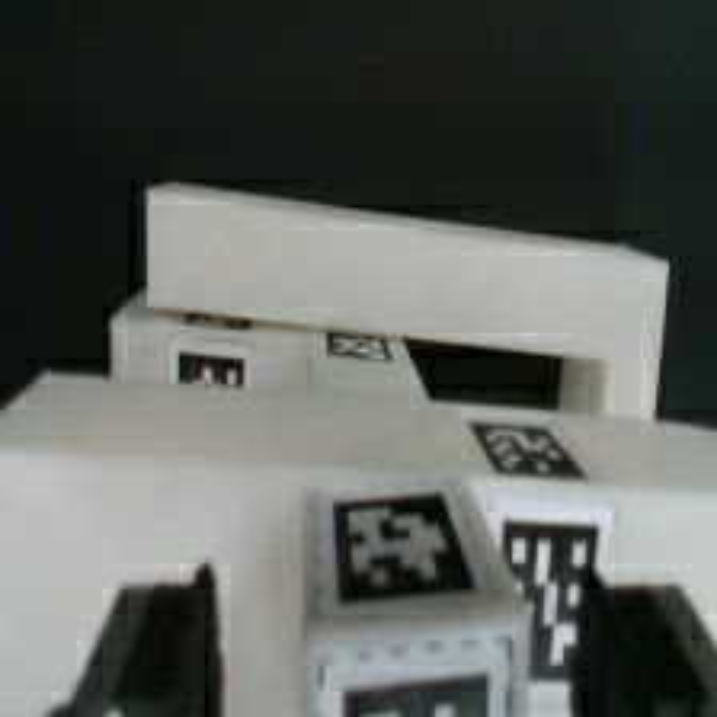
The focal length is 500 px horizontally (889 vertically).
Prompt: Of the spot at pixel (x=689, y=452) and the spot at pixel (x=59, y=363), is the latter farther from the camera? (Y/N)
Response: Y

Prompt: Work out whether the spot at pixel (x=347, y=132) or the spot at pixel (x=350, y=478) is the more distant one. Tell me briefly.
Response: The spot at pixel (x=347, y=132), it's more distant.

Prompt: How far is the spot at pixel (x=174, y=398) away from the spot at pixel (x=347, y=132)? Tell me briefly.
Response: About 0.097 metres.

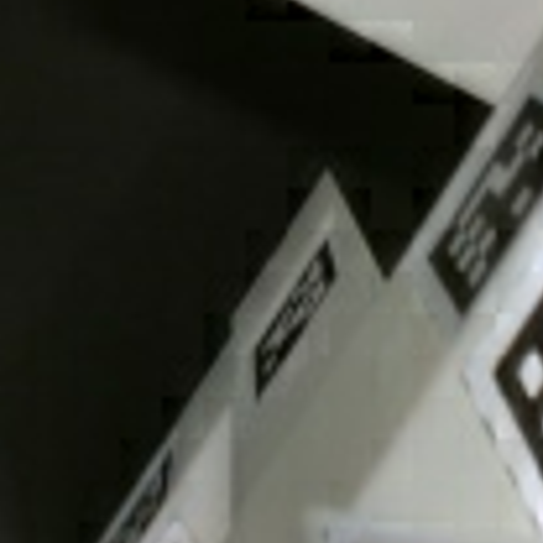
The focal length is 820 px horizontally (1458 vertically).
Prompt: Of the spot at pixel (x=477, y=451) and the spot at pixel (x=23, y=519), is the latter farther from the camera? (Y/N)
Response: Y

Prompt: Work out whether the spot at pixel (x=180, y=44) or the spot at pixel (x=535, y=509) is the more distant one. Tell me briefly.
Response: The spot at pixel (x=180, y=44), it's more distant.

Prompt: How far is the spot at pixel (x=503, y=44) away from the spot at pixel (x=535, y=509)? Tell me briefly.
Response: About 0.077 metres.

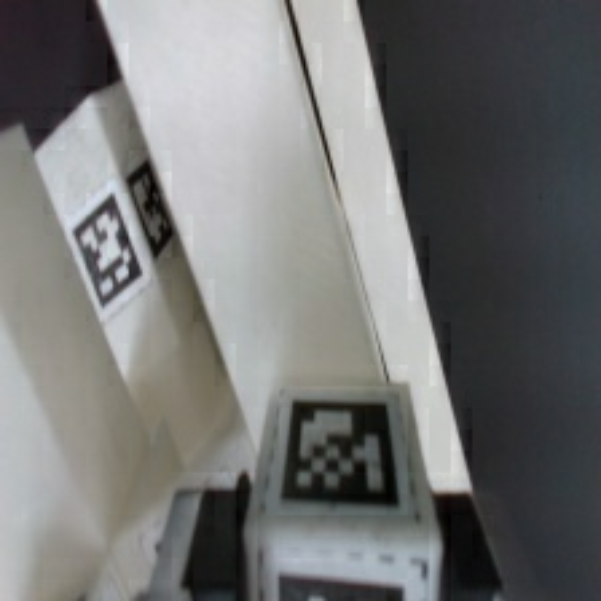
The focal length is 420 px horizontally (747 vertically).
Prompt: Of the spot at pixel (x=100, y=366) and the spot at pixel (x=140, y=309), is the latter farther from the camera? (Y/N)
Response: Y

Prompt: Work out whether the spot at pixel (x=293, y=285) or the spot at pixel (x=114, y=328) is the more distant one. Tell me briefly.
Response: The spot at pixel (x=114, y=328), it's more distant.

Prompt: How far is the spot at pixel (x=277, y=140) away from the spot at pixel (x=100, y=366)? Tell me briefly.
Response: About 0.068 metres.

